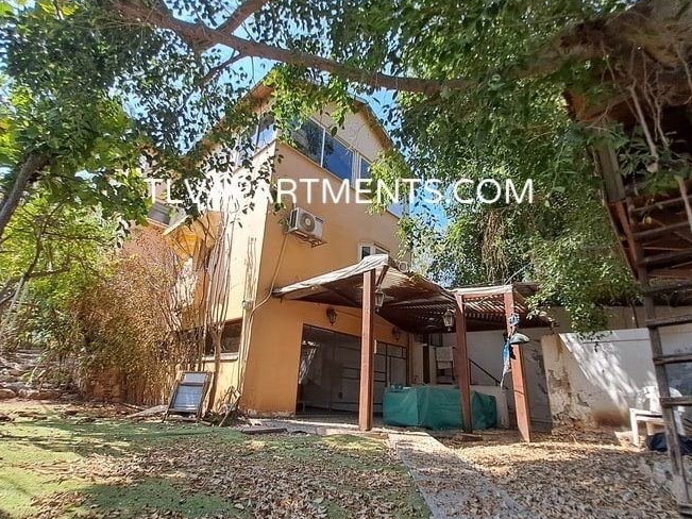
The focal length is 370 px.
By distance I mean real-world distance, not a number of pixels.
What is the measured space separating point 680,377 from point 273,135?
852 cm

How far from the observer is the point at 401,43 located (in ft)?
9.82

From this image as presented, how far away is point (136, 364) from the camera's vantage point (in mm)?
8016

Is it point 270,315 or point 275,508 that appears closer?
point 275,508

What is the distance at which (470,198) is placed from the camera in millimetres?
5959

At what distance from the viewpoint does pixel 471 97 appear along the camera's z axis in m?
2.63

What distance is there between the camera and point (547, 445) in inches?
205

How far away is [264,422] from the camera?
598cm

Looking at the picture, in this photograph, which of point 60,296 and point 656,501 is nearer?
point 656,501

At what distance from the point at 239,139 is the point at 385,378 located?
7.50 m

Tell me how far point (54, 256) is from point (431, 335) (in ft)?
31.0

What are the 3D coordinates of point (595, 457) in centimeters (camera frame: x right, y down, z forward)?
(290, 231, 424)

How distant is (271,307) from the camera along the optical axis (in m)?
7.42

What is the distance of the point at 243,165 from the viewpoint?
4.02 meters

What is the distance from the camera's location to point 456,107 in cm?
293

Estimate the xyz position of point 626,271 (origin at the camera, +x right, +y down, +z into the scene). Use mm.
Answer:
(3877, 184, 5196)

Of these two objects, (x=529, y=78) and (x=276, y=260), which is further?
(x=276, y=260)

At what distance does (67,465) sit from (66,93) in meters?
2.90

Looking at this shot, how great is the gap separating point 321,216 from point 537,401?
279 inches

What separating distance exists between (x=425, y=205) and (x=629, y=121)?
10.7 feet

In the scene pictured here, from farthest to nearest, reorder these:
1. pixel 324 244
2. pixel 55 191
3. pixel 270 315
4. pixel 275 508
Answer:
pixel 324 244
pixel 270 315
pixel 55 191
pixel 275 508

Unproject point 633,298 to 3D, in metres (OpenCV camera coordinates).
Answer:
(5.16, 0.72, 6.73)

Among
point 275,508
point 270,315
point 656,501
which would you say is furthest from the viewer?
point 270,315
